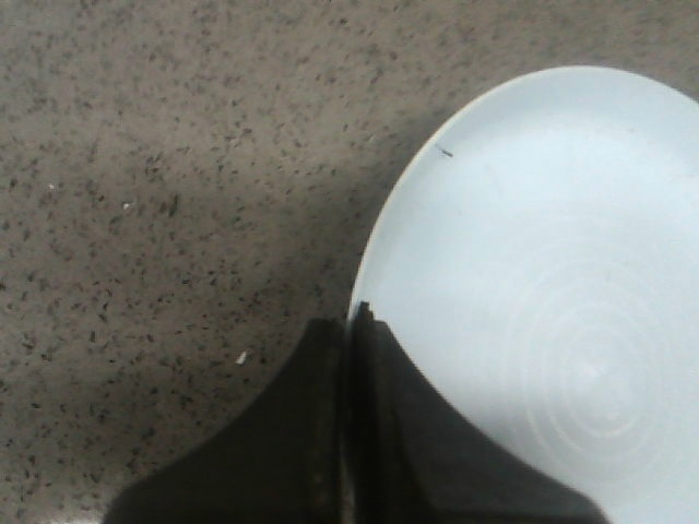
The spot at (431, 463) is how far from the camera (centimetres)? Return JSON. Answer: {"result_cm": 6.7}
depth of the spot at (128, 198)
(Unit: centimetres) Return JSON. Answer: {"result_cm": 18.2}
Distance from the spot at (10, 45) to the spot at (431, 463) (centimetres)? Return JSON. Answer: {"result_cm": 20.0}
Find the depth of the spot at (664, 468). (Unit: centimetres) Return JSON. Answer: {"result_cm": 17.5}
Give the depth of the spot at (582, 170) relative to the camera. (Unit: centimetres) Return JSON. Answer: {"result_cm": 18.2}
